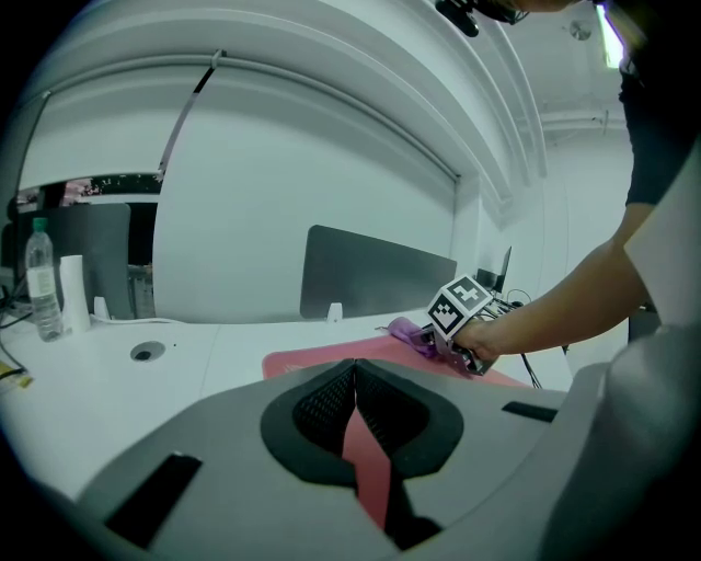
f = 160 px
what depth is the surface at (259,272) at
Around 56.4 cm.
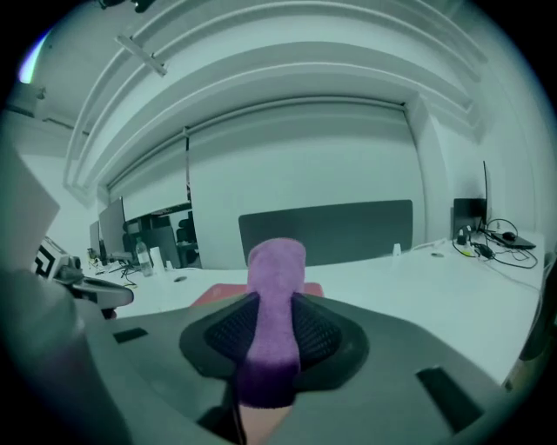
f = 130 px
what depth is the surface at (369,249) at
Around 49.6 cm.
